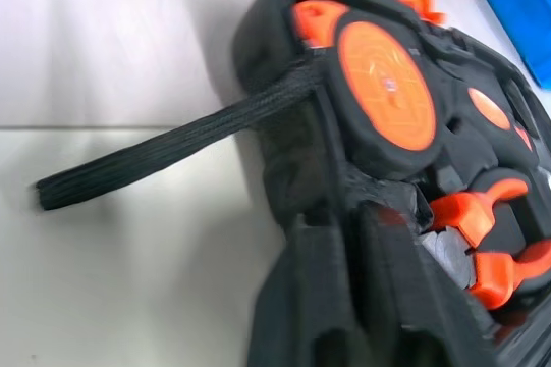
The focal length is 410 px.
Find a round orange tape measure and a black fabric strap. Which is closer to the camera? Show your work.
Round orange tape measure: pixel (385, 82), depth ~ 12.8 cm
Black fabric strap: pixel (181, 146), depth ~ 9.6 cm
Compare the depths: 9.6 < 12.8
Closer to the camera: black fabric strap
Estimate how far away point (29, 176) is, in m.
0.084
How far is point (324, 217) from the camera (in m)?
0.092
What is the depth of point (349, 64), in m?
0.119
